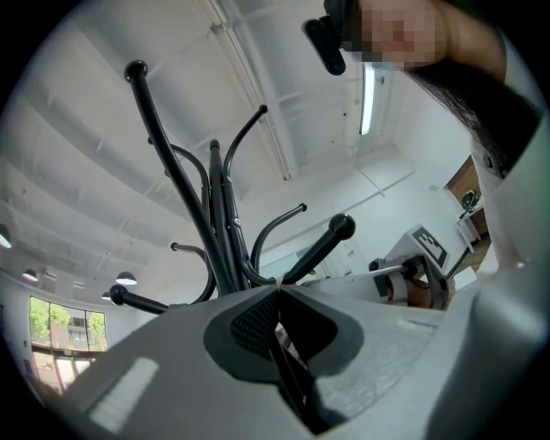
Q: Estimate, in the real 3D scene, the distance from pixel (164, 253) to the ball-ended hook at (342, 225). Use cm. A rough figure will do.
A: 474 centimeters
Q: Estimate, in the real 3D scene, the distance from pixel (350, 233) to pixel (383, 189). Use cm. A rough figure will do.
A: 294 centimeters
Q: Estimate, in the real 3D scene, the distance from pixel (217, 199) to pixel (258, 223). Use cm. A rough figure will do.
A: 251 centimeters
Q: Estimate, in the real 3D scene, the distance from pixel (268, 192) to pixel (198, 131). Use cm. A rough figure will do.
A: 183 centimeters
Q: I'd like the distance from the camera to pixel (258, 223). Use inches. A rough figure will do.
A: 105 inches
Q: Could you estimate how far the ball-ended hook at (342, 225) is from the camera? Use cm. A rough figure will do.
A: 10 centimeters
